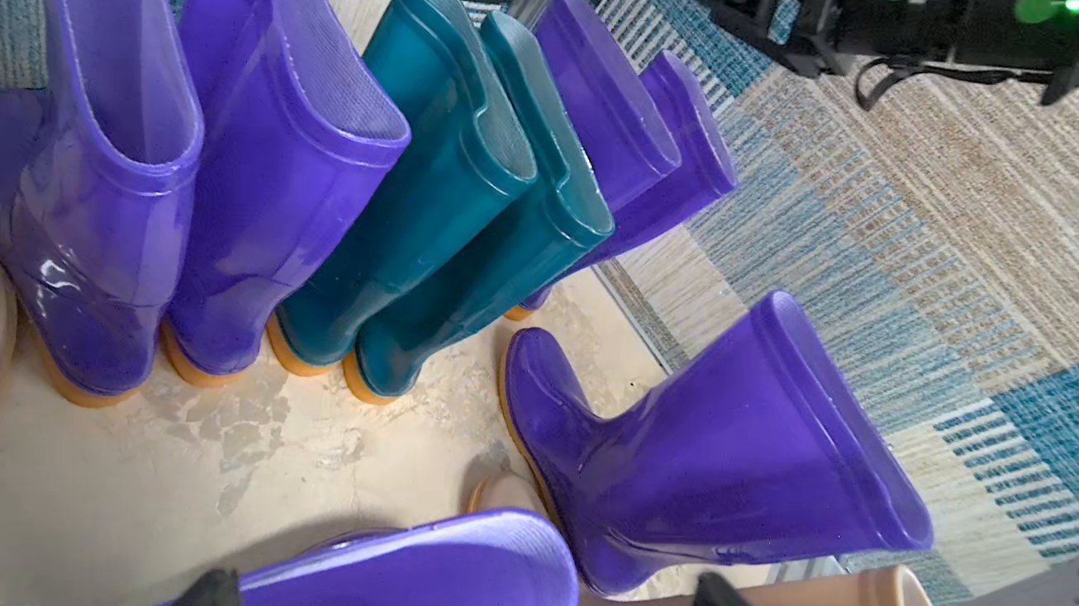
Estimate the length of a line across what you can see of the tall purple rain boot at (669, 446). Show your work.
Physical span ≈ 26.7 cm
Opposite edges: (532, 467), (867, 417)
Span in the image = √((867 − 532)² + (467 − 417)²) = 339 px
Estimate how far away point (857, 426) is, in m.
0.334
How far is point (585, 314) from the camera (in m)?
0.723
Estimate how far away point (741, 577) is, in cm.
60.6
